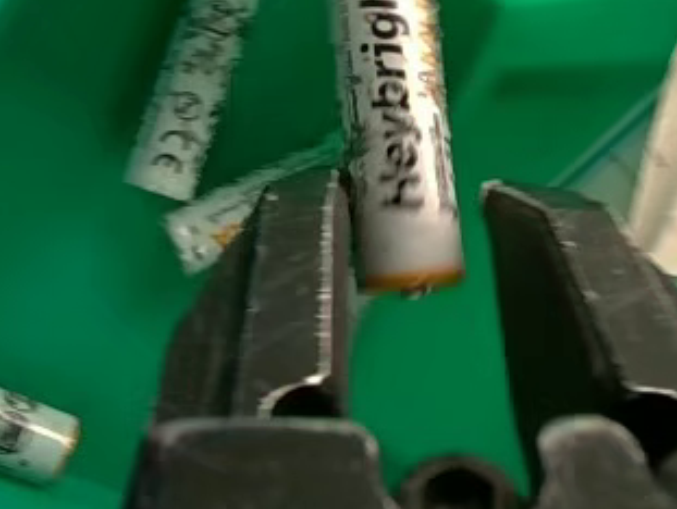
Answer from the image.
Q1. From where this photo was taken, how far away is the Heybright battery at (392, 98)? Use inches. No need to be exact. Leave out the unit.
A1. 4

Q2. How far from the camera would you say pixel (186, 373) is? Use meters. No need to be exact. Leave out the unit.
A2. 0.07

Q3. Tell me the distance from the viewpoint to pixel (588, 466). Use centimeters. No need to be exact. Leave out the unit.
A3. 6

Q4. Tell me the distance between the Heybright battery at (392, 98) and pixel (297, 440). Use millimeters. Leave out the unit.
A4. 58

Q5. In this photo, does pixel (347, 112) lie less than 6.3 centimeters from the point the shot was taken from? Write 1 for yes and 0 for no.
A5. 0

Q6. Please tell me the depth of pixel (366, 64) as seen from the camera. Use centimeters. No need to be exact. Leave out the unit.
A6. 11

